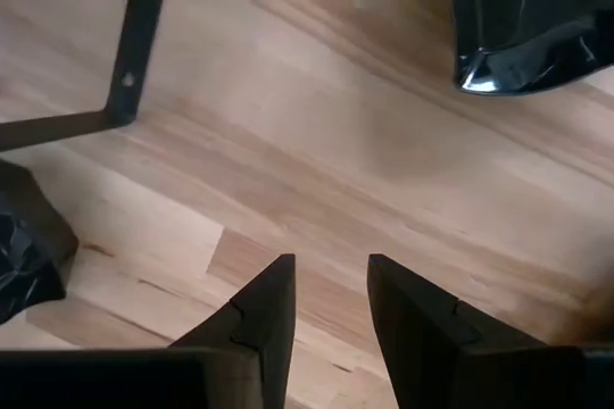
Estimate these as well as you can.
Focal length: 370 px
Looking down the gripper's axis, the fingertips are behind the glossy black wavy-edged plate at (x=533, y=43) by 5.9 centimeters.
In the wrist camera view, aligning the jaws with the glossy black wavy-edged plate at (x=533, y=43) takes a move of 7.9 centimeters to the right and 6.5 centimeters up.
